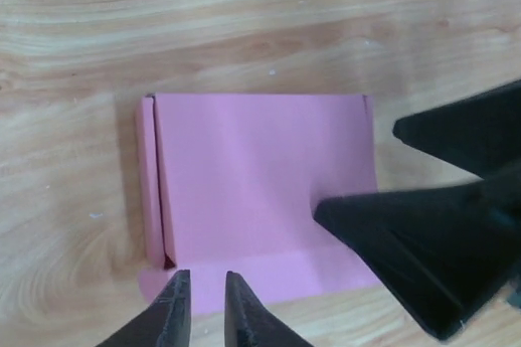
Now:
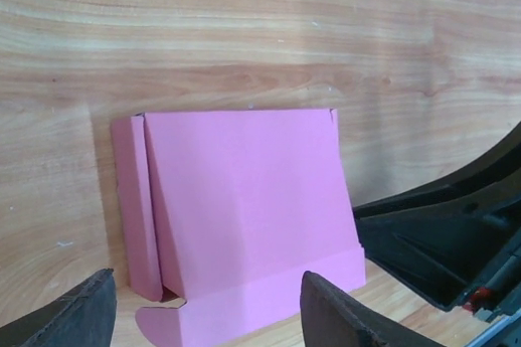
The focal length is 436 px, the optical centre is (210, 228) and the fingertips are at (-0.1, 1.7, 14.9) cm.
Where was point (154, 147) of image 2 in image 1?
[161, 130]
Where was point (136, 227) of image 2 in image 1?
[146, 203]
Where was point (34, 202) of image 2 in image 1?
[66, 181]
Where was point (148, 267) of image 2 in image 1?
[153, 238]
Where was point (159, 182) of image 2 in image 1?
[163, 163]
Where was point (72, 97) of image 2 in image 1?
[91, 86]
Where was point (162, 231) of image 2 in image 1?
[165, 208]
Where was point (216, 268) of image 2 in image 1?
[214, 242]
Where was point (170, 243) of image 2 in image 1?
[169, 219]
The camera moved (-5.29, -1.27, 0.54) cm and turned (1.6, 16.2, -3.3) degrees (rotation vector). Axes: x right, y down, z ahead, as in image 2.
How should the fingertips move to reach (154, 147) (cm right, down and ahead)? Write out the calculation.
In image 1: (161, 130)
Lens distortion: small
With the camera's turn undone = (161, 130) rotated by (-1.6, -16.2, 3.3) degrees = (35, 129)
Parallax in x = 35 - 154 = -119 px
Pixels from centre = 35 - 210 = -175 px
Depth = (focal length * move right - pixels from centre * move ahead) / parallax = (436 * (-5.29) - (-175) * 0.54) / (-119) = (-2306.44 - (-94.5)) / (-119) = -2211.94 / (-119) = 18.6 cm
Right of the camera = (x - centre x) * depth / focal length = (154 - 210) * 18.6 / 436 = -2.4 cm
Down from the camera = (y - centre y) * depth / focal length = (147 - 228) * 18.6 / 436 = -3.5 cm
From the fingertips = (right, down, depth) - fingertips = (-2.4, -3.5, 18.6) - (-0.1, 1.7, 14.9) = (-2.3, -5.2, 3.7) cm
If I closed now, would that point be between the fingertips? no
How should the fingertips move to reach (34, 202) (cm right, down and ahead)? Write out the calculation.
In image 1: (66, 181)
Lens distortion: small
With the camera's turn undone = (66, 181) rotated by (-1.6, -16.2, 3.3) degrees = (-85, 174)
Parallax in x = -85 - 34 = -119 px
Pixels from centre = -85 - 210 = -295 px
Depth = (focal length * move right - pixels from centre * move ahead) / parallax = (436 * (-5.29) - (-295) * 0.54) / (-119) = (-2306.44 - (-159.3)) / (-119) = -2147.14 / (-119) = 18.0 cm
Right of the camera = (x - centre x) * depth / focal length = (34 - 210) * 18.0 / 436 = -7.3 cm
Down from the camera = (y - centre y) * depth / focal length = (202 - 228) * 18.0 / 436 = -1.1 cm
From the fingertips = (right, down, depth) - fingertips = (-7.3, -1.1, 18.0) - (-0.1, 1.7, 14.9) = (-7.2, -2.8, 3.1) cm
If I closed now, would that point be between the fingertips? no
